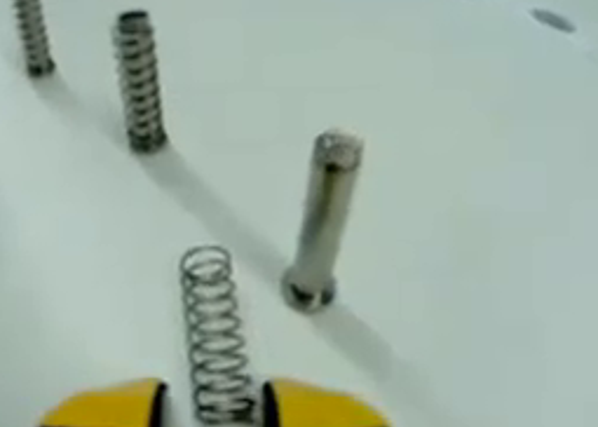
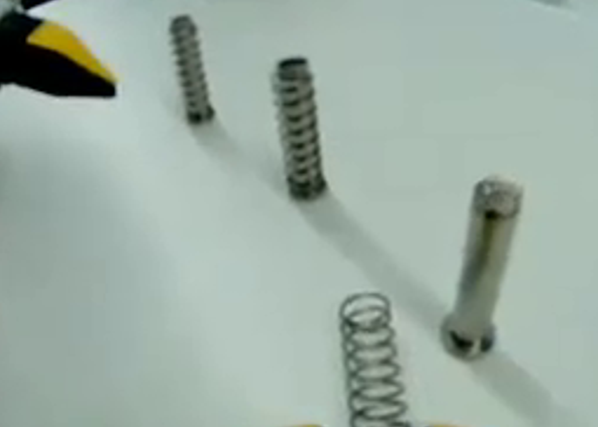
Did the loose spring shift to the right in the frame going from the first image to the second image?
Yes
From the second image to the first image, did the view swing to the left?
No
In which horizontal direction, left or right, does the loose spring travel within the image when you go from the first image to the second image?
Right
